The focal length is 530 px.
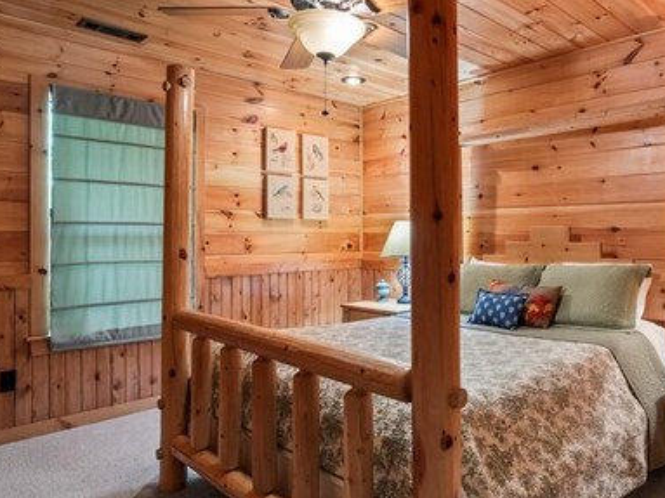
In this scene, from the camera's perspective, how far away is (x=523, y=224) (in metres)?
3.55

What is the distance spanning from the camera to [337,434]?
1.76 m

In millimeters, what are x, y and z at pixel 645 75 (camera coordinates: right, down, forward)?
(1868, -1038, 2895)

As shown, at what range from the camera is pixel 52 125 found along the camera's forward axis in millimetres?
3445

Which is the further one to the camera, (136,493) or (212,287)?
(212,287)

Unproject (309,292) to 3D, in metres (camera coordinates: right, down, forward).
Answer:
(-0.17, 0.37, 4.61)

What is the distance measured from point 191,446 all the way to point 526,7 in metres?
2.68

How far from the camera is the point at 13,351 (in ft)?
11.1

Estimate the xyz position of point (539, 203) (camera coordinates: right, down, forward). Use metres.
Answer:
(1.43, -0.31, 3.47)

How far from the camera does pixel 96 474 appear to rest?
278 cm

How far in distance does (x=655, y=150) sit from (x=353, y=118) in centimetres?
268

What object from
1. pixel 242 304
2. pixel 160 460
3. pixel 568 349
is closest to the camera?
pixel 568 349

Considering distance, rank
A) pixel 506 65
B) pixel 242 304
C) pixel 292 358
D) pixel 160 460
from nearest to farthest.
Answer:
pixel 292 358 → pixel 160 460 → pixel 506 65 → pixel 242 304

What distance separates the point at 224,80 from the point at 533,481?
3501mm

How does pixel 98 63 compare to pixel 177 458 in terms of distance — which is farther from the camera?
pixel 98 63

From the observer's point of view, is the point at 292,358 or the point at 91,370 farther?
the point at 91,370

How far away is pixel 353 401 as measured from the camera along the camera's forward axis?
156cm

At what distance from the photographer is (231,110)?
4.14 meters

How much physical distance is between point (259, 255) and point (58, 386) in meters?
1.56

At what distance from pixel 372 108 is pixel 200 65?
156 centimetres

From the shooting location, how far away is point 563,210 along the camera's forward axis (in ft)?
10.9

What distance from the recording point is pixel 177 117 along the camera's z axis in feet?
8.47

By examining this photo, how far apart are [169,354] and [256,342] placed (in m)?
0.77
